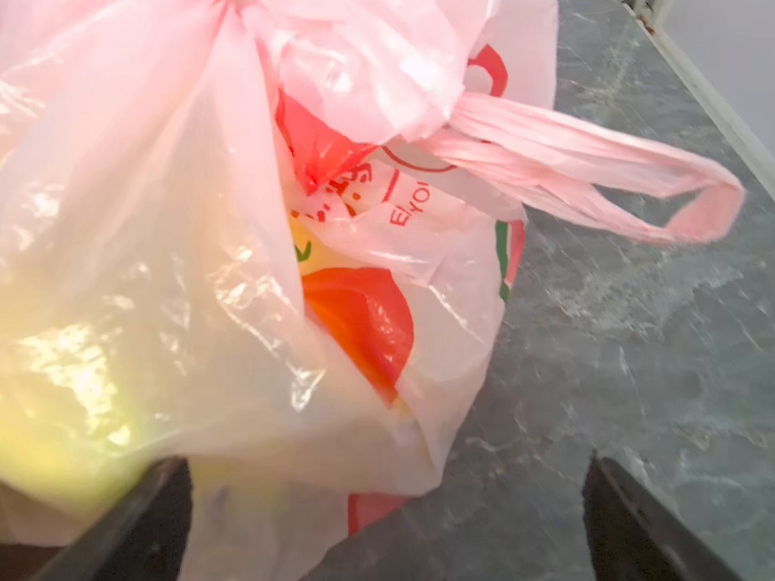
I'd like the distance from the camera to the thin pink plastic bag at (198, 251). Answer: About 0.09 m.
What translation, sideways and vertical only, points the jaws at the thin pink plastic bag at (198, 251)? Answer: 0.04 m left and 0.05 m up should do it.
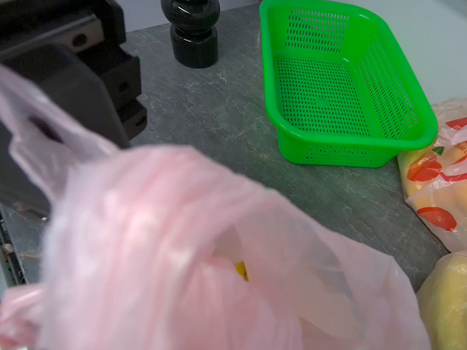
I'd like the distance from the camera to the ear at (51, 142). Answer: About 0.07 m.
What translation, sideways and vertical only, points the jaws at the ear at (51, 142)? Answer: 0.06 m left and 0.07 m up should do it.
